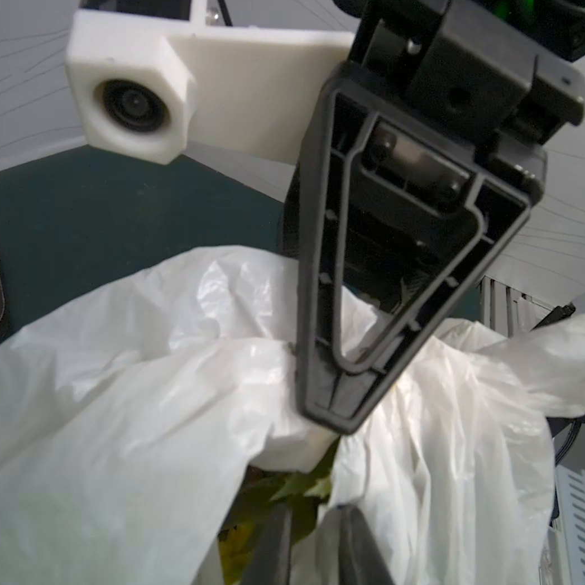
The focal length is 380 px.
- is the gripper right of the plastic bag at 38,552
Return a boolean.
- true
